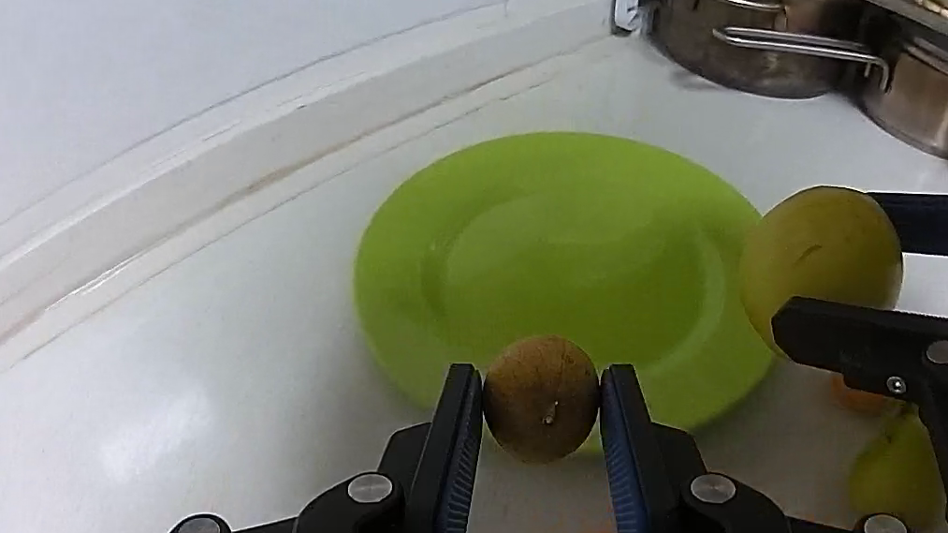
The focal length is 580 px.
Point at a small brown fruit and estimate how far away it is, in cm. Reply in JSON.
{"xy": [543, 397], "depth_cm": 10.8}
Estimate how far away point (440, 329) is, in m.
0.263
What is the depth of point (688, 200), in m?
0.334
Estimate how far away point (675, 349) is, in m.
0.259
